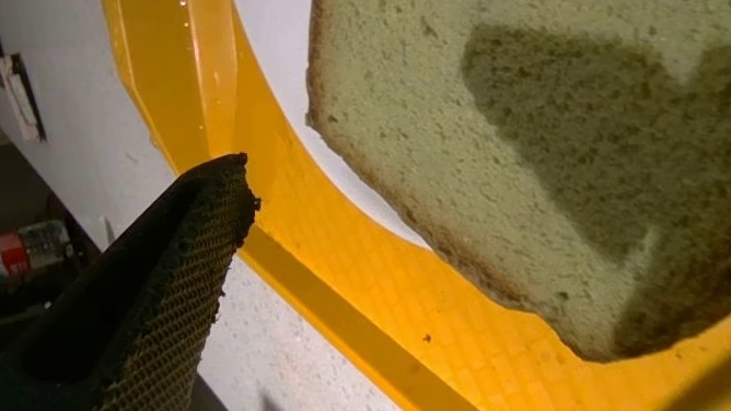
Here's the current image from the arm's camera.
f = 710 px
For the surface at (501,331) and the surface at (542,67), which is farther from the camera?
The surface at (501,331)
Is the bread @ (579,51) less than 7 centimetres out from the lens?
No
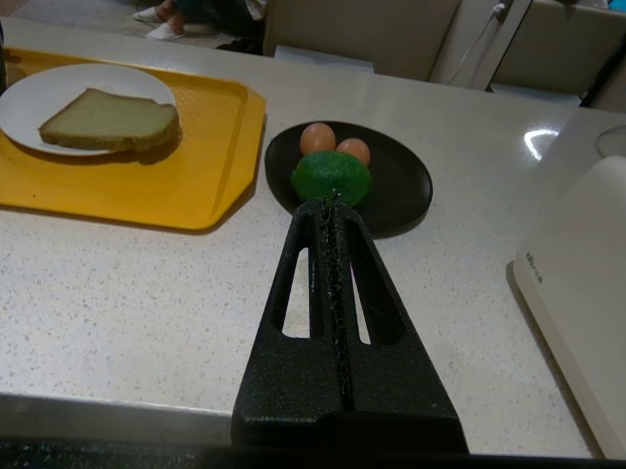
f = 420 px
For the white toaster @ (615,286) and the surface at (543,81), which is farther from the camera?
The surface at (543,81)
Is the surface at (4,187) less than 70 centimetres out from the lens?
Yes
